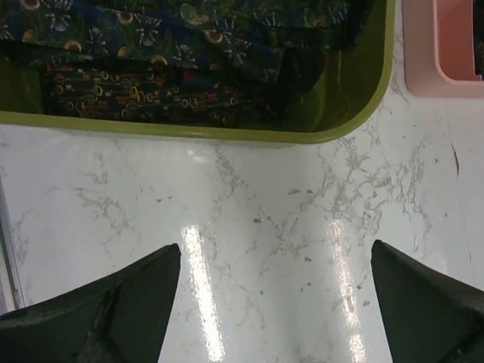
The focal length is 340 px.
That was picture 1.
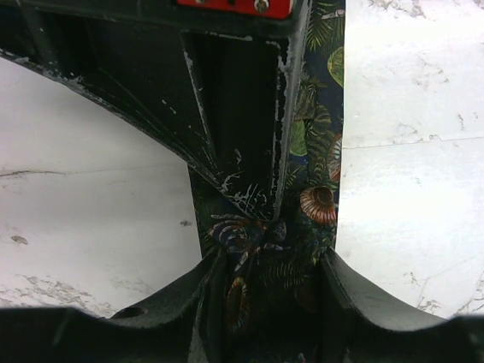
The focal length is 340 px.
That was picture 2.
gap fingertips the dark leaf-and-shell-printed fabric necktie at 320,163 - 0.043 m
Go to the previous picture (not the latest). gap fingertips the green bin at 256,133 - 0.144 m
